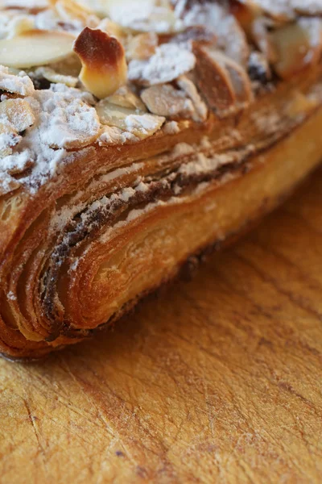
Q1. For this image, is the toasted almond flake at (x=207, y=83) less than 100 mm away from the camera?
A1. No.

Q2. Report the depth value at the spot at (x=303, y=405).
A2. About 117 mm.

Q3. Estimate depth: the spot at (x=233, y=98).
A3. Roughly 133 mm.

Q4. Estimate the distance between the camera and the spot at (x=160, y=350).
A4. The camera is 125 mm from the spot at (x=160, y=350).

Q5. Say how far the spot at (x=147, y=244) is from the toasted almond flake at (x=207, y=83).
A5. Close to 27 mm.

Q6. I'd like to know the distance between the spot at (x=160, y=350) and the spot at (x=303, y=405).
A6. I get 22 mm.

